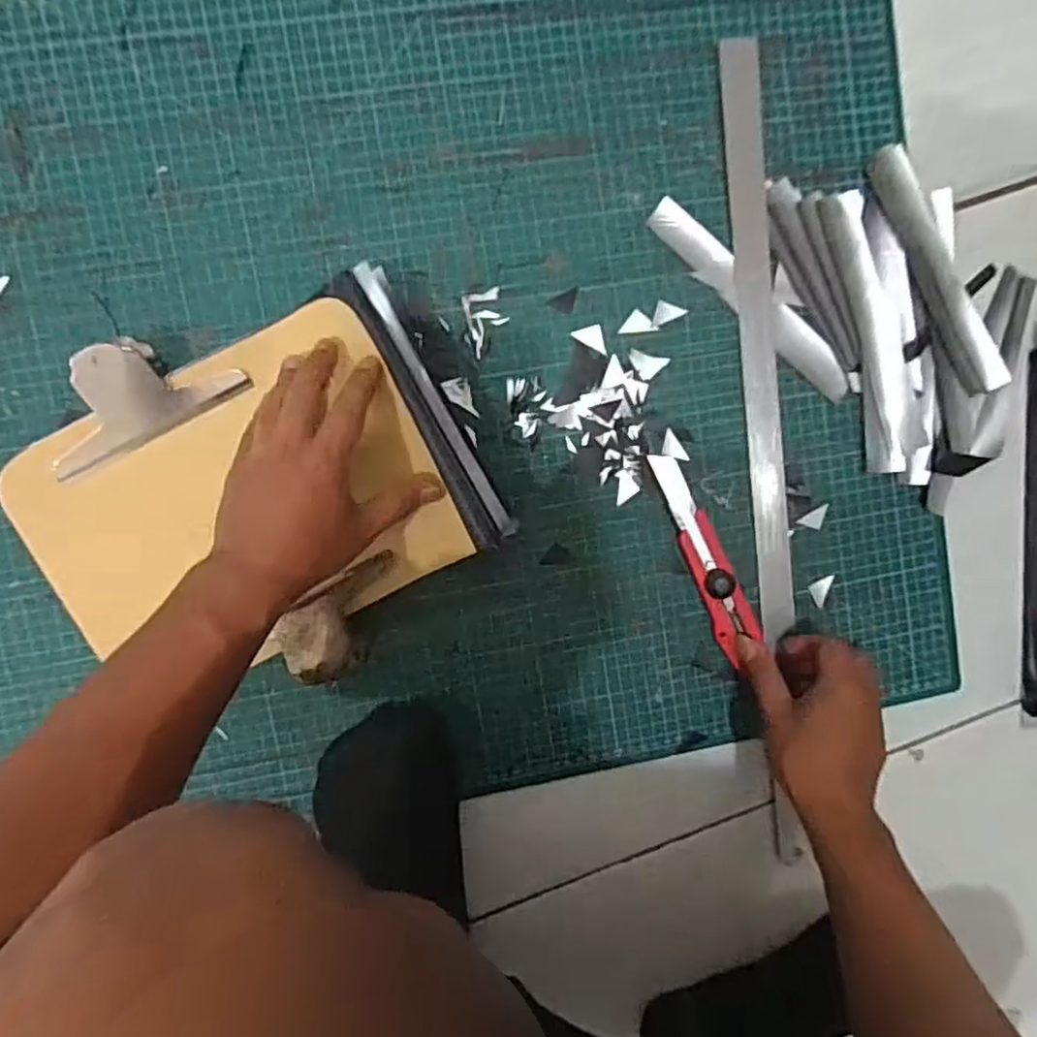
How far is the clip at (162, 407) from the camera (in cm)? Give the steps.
Edge pixels: (53, 469), (246, 374)
Physical size across the line of sight ≈ 14.4 cm
Size in pixels = √((246 − 53)² + (469 − 374)²) = 215 px
Focal length ≈ 680 px
Depth = focal length × physical size / size in pixels = 680 × 14.4 / 215 = 45.5 cm
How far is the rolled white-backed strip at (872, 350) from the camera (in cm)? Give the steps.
Edge pixels: (846, 193), (898, 472)
Physical size across the line of sight ≈ 21.4 cm
Size in pixels = √((898 − 846)² + (472 − 193)²) = 284 px
Depth = focal length × physical size / size in pixels = 680 × 21.4 / 284 = 51.2 cm
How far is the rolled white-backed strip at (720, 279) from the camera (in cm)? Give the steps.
Edge pixels: (653, 209), (847, 392)
Physical size across the line of sight ≈ 19.8 cm
Size in pixels = √((847 − 653)² + (392 − 209)²) = 267 px
Depth = focal length × physical size / size in pixels = 680 × 19.8 / 267 = 50.4 cm
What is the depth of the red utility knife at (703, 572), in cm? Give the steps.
Edge pixels: (647, 460), (738, 662)
Physical size across the line of sight ≈ 16.7 cm
Size in pixels = √((738 − 647)² + (662 − 460)²) = 222 px
Depth = focal length × physical size / size in pixels = 680 × 16.7 / 222 = 51.2 cm
